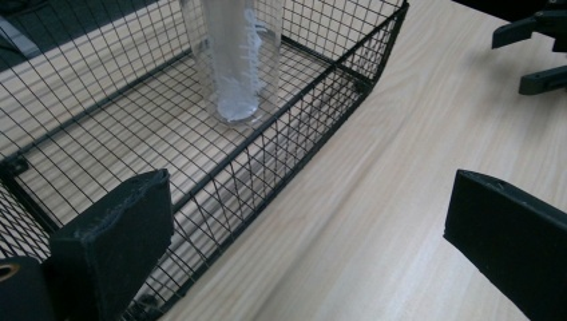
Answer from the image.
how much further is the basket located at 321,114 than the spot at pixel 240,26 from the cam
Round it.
12 cm.
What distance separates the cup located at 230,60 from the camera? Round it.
22 cm.
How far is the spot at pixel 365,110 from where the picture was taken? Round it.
32 cm.
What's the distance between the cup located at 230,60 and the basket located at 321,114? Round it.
13 cm.
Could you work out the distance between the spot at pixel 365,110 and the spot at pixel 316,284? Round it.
19 cm.
